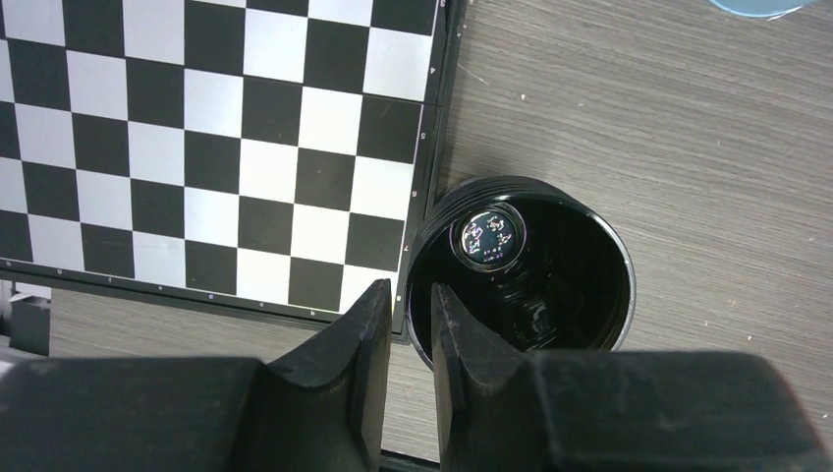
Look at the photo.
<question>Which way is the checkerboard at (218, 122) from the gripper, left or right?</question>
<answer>left</answer>
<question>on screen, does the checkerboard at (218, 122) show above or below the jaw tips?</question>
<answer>above</answer>
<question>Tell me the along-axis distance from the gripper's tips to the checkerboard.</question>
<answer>around 13.6 centimetres</answer>
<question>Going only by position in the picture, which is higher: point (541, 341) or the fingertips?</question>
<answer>the fingertips</answer>
